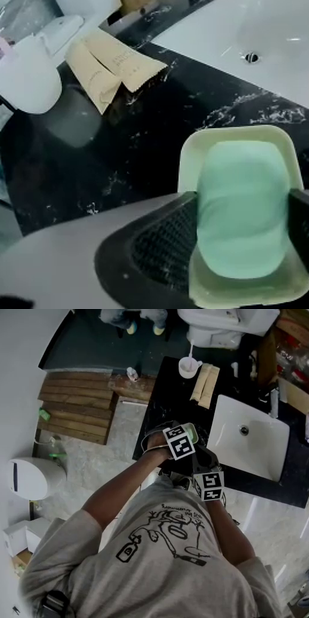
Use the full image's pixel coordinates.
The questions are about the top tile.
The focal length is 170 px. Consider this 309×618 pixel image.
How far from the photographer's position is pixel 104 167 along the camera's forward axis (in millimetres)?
185

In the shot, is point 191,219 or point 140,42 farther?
point 140,42

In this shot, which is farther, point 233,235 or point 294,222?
point 233,235

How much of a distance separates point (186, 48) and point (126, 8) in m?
0.823

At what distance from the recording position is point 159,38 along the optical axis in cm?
25.3

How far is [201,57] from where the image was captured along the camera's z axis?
331 millimetres

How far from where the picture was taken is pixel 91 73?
0.716ft

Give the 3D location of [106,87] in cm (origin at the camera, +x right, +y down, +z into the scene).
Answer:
(-5.7, -7.0, 19.6)

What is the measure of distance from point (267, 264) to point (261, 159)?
0.065m

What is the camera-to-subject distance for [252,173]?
8.2 centimetres

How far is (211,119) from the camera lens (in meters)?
0.156

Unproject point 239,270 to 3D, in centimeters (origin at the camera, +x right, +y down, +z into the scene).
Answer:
(4.3, 7.3, 9.2)

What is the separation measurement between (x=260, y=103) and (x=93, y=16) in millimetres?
929

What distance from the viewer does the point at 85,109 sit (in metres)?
0.228

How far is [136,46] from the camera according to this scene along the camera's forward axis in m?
0.244

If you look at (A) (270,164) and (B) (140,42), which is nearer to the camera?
(A) (270,164)

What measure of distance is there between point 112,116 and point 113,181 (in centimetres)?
7.2
